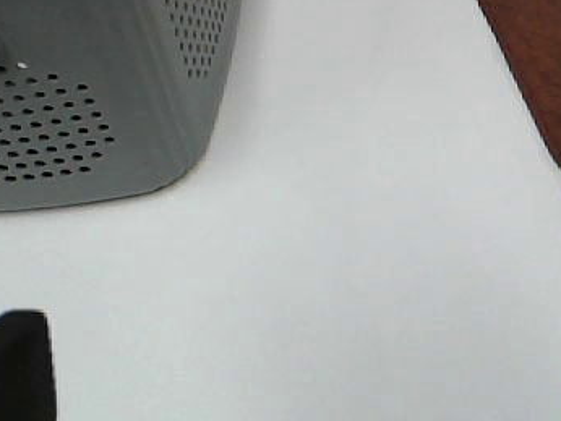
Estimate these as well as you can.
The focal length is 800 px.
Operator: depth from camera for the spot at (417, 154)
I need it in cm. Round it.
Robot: Roughly 46 centimeters.
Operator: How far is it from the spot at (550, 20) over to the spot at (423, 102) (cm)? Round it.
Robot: Looks like 11 centimeters.
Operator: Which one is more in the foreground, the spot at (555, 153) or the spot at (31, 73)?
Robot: I'd say the spot at (31, 73).
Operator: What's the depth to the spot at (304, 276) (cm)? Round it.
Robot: About 42 centimeters from the camera.
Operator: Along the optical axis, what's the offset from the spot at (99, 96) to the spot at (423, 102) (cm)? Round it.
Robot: 9 centimeters more distance.
